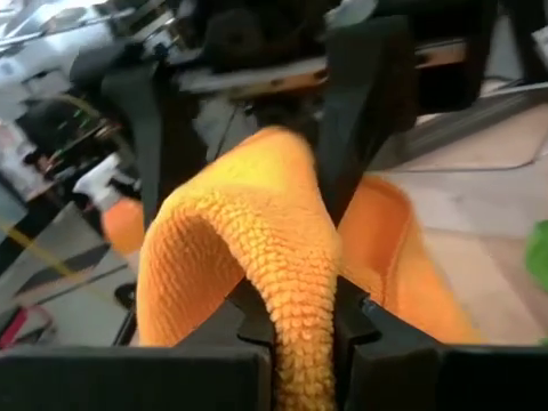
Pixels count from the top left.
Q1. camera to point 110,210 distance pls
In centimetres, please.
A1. About 58.1 cm from the camera.

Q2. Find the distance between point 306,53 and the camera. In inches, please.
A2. Estimated at 6.3 in.

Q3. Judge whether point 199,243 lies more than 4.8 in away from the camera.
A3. no

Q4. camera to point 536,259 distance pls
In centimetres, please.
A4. Estimated at 34.8 cm.

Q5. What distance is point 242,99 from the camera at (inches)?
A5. 7.0 in or so.

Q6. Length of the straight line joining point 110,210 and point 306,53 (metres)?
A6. About 0.510 m.

